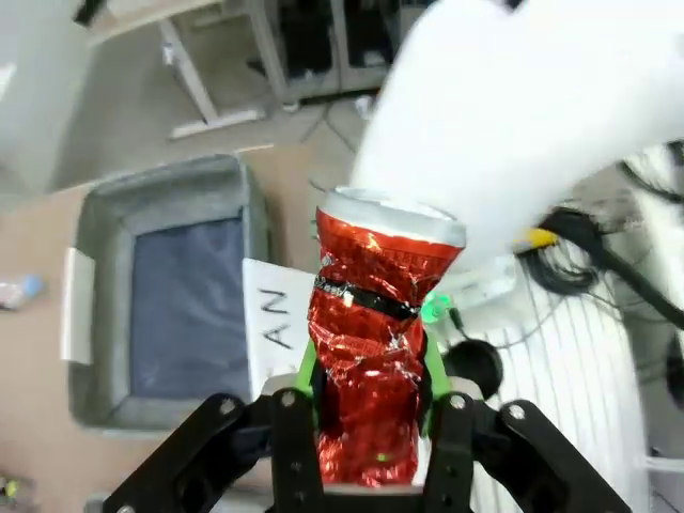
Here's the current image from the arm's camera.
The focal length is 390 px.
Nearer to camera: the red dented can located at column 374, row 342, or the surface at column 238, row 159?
The red dented can located at column 374, row 342 is the nearer one.
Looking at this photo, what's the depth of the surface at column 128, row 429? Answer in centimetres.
About 33.8 centimetres.
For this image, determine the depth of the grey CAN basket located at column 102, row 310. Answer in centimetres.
41.8 centimetres or so.
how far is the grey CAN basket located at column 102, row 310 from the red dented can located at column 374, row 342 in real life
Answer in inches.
Straight line: 16.7 inches.
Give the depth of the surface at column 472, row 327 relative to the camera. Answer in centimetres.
Approximately 53.8 centimetres.
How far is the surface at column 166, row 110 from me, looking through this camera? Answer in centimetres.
Depth: 177.5 centimetres.
